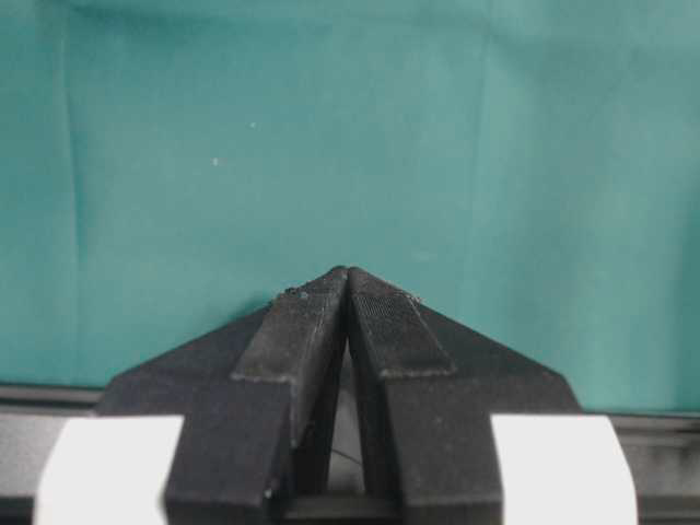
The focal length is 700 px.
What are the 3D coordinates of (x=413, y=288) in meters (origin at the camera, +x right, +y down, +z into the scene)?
(0.049, 0.019, 0.442)

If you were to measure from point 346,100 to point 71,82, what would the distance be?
16.2 centimetres

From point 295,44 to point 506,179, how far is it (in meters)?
0.15

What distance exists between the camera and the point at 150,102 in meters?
0.41

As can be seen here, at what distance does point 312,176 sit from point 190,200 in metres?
0.08

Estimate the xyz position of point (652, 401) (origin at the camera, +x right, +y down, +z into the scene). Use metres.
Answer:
(0.212, 0.097, 0.466)

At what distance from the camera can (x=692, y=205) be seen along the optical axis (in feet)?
1.43

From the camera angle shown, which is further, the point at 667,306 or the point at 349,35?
the point at 667,306

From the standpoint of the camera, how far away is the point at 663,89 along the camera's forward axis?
16.57 inches

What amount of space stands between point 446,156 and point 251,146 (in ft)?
0.39

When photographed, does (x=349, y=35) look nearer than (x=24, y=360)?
Yes

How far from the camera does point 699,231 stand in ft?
1.45

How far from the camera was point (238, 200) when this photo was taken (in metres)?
0.43

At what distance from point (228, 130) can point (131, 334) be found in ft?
0.47

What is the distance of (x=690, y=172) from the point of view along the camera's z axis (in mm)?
433

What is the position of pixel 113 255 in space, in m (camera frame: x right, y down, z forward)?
(-0.139, -0.002, 0.430)

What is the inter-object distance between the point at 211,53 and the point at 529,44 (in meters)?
0.19

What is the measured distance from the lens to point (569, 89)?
0.42m

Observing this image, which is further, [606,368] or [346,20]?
[606,368]

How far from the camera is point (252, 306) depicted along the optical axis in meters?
0.44

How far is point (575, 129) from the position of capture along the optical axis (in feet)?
1.39
